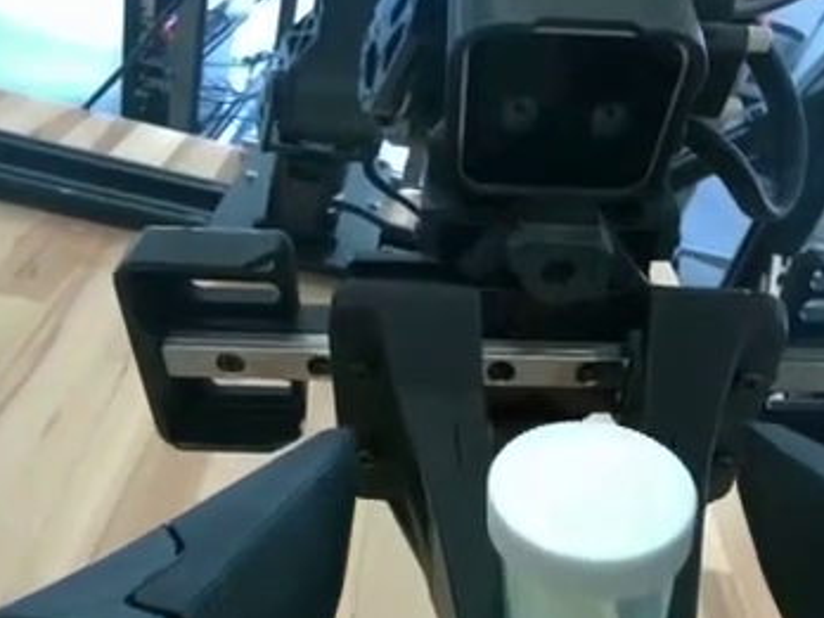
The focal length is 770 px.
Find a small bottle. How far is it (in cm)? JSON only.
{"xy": [593, 486], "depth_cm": 9.9}
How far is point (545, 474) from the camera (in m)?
0.10
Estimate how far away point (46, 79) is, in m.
2.56
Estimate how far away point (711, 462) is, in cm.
14.5
